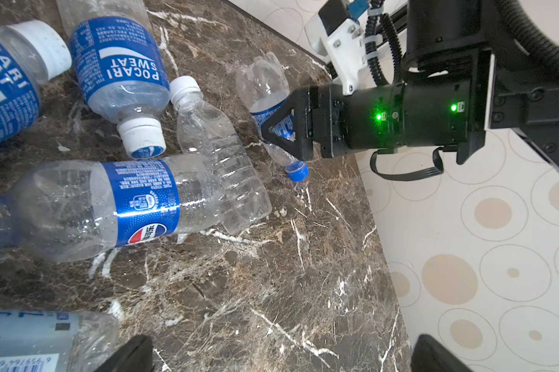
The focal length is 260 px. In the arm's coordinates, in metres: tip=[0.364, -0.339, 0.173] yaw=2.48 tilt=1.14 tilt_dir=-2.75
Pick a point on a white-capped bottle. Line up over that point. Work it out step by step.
White-capped bottle: at (205, 132)
Going straight down, the gripper lands at: (120, 345)
Error right in the picture ≈ 0.018 m
Error up in the picture ≈ 0.172 m
Picture right, in the arm's axes = (cos(yaw), sin(yaw)) = (cos(2.48), sin(2.48)) = (-0.789, 0.614)
Picture up, in the arm's axes = (-sin(yaw), cos(yaw)) = (-0.614, -0.789)
Move = error right * picture right + error up * picture up = 0.018 * (-0.789, 0.614) + 0.172 * (-0.614, -0.789) = (-0.120, -0.125) m
New position = tip + move = (0.364, -0.339) + (-0.120, -0.125) = (0.244, -0.464) m
Distance to move = sqrt((-0.120)^2 + (-0.125)^2) = 0.173 m
Lined up before moving (within 0.02 m)? 0.173 >= 0.02, so no
